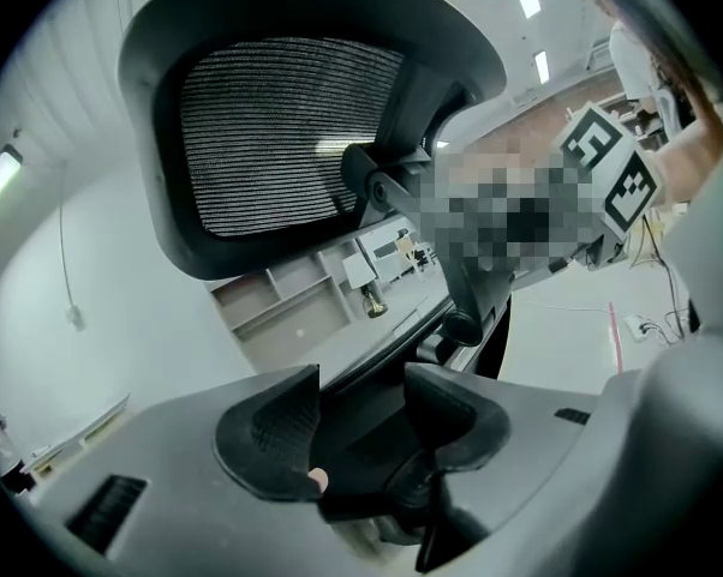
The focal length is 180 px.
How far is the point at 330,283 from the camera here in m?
1.106

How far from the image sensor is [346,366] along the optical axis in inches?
27.98

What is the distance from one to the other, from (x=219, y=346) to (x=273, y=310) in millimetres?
342

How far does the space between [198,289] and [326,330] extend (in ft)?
2.483

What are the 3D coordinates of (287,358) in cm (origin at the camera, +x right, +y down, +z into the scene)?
(-42.8, 40.8, 98.2)

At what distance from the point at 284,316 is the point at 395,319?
628 mm

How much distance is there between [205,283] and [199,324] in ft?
0.702

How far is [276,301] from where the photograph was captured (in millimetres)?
966

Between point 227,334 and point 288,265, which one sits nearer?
point 227,334

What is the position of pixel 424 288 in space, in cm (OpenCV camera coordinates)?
(116.6, 0.5, 324.5)

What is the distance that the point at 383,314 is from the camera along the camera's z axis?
1.049 m

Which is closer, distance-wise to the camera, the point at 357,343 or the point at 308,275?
the point at 357,343

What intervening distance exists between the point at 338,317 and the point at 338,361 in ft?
1.295

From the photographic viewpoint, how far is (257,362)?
0.875m

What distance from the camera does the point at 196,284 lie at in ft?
2.502

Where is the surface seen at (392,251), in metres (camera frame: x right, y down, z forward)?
(0.730, -0.887, 4.211)

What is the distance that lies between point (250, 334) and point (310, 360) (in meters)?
0.358

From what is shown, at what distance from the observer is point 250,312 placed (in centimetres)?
89.3

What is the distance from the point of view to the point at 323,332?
43.56 inches

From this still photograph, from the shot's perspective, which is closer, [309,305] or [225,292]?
[225,292]

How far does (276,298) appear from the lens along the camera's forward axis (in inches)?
38.06
